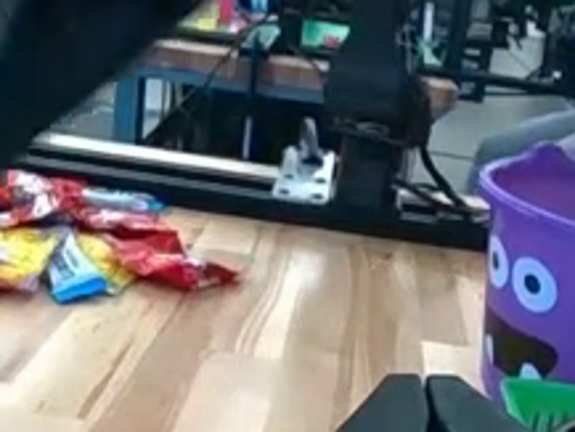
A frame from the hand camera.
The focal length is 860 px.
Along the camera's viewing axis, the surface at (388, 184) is 0.76 meters out.
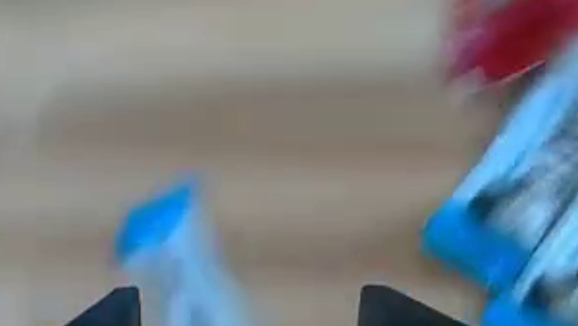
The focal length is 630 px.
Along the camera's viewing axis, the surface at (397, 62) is 0.24 meters out.
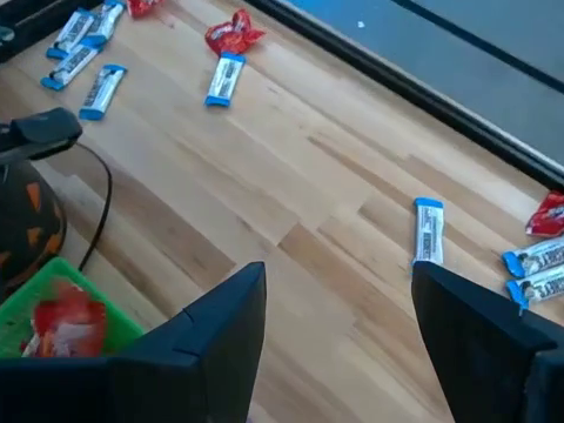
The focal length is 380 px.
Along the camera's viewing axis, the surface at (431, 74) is 1.70 meters out.
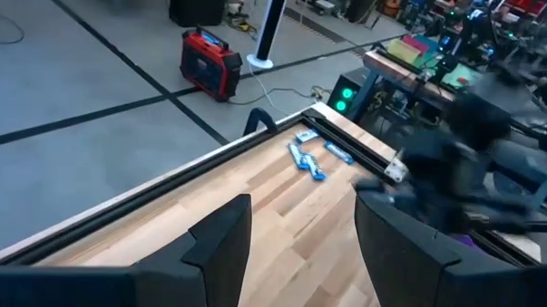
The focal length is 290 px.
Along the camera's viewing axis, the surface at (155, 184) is 0.56 meters out.
